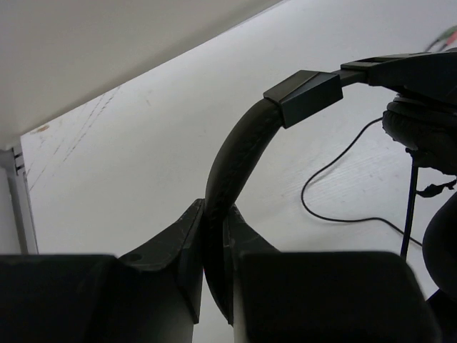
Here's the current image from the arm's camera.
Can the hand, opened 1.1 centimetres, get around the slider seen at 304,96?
No

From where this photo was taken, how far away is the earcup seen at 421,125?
11.6 centimetres

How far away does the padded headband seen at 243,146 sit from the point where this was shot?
10.6 centimetres

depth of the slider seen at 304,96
9.8 centimetres

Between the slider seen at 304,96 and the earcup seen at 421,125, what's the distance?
5.7 centimetres

